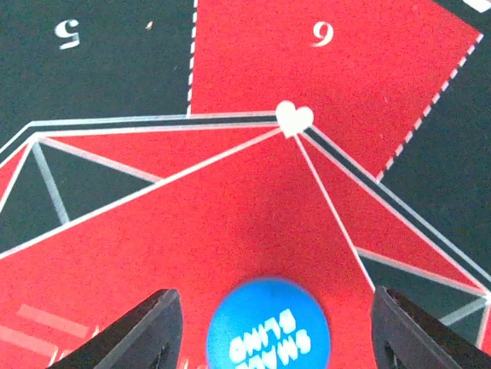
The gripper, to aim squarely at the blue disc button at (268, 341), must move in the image down.
